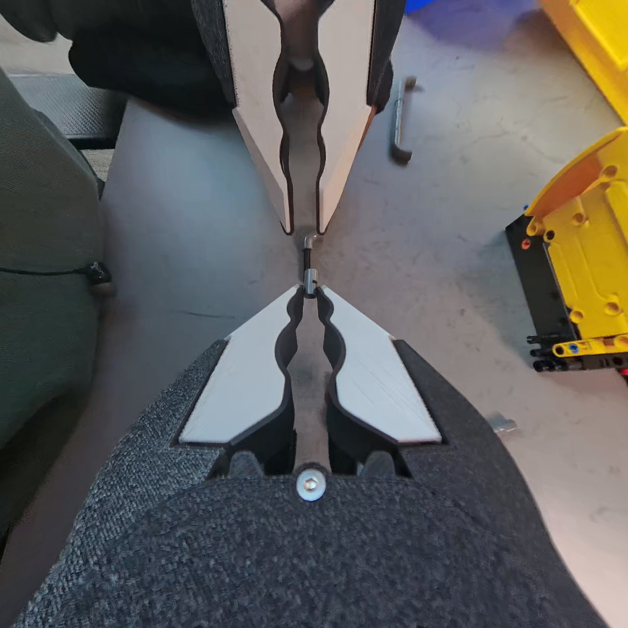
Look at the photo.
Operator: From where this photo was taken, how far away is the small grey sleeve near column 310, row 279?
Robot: 15.3 centimeters
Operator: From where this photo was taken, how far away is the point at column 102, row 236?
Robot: 17.5 centimeters
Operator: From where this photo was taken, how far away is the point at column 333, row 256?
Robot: 18.6 centimeters
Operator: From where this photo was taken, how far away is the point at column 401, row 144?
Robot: 21.4 centimeters
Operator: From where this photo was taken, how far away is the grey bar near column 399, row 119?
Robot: 21.1 centimeters
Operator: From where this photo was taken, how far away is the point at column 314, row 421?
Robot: 15.7 centimeters
